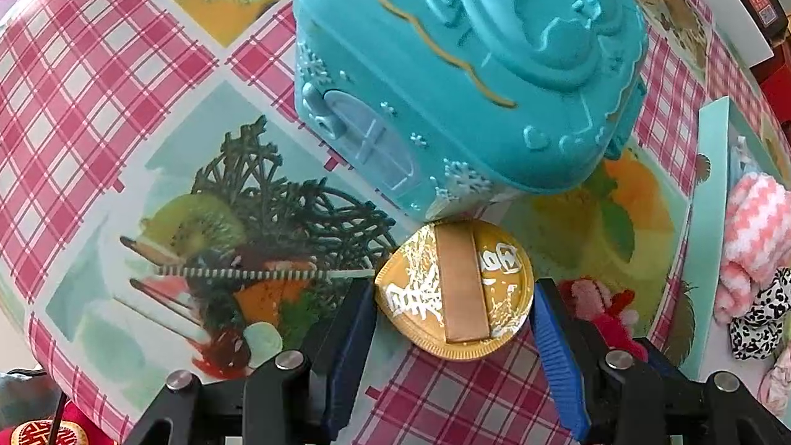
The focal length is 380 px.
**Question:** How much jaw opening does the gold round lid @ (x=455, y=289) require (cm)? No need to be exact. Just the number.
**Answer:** 5

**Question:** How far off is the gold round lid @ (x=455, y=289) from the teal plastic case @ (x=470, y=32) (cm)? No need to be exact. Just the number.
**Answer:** 8

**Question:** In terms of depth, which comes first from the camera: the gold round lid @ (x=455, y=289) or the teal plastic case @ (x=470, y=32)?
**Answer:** teal plastic case

